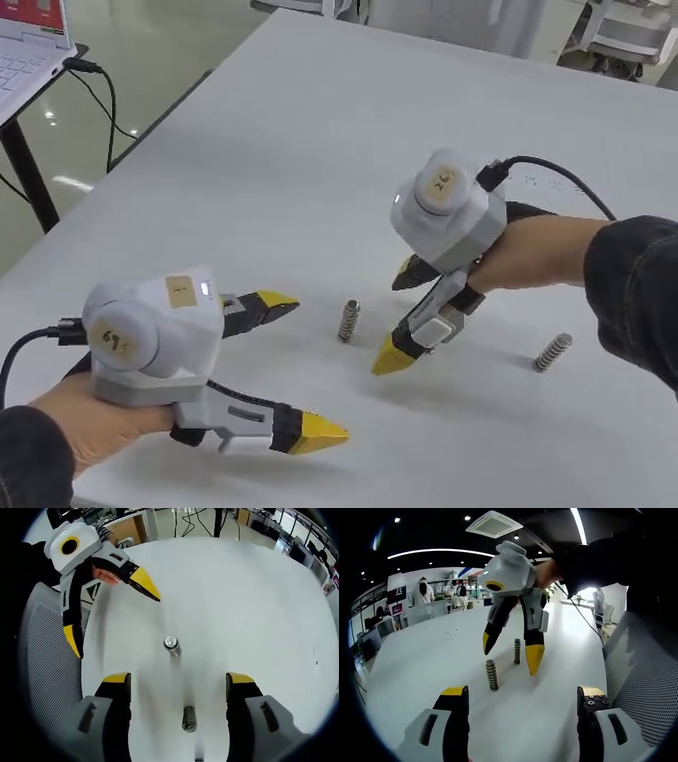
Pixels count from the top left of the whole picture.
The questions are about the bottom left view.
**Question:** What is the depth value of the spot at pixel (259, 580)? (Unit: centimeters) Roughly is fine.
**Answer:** About 21 cm.

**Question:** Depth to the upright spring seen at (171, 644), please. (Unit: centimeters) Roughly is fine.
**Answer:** About 12 cm.

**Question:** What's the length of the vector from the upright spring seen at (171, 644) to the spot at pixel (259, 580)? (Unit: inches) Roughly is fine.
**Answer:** About 11 in.

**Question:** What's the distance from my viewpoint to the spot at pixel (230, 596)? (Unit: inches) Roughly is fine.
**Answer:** About 8 in.

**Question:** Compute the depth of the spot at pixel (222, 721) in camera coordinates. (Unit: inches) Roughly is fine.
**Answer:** About 4 in.

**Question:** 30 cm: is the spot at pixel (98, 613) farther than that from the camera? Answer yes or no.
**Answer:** No.

